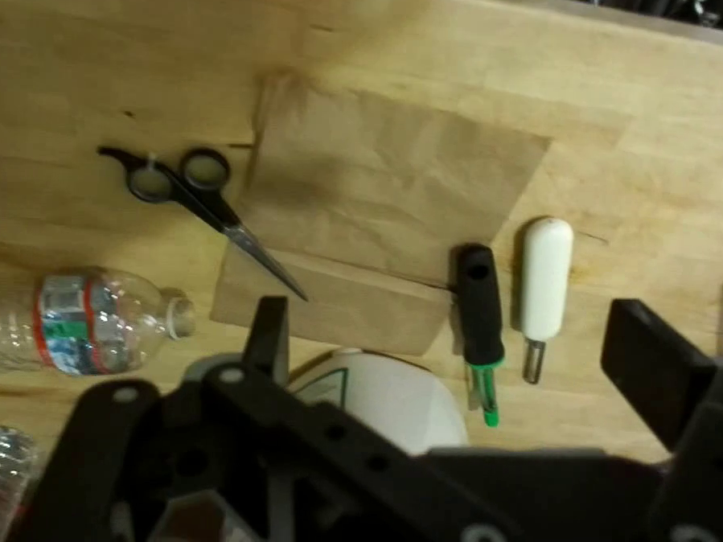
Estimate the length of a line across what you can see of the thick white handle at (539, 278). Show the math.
Actual span ≈ 3.0 cm
Edges: (522, 277), (567, 281)
Apparent span = √((567 - 522)² + (281 - 277)²) = 45 px
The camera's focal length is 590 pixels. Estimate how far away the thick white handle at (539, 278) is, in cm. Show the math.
Depth = focal length × actual span / apparent span = 590 × 3.0 / 45 = 39.3 cm
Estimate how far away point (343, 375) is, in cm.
43.6
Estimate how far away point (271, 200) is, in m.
0.362
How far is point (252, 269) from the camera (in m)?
0.405
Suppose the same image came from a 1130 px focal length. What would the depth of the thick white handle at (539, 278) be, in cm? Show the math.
Depth = focal length × actual span / apparent span = 1130 × 3.0 / 45 = 75.3 cm
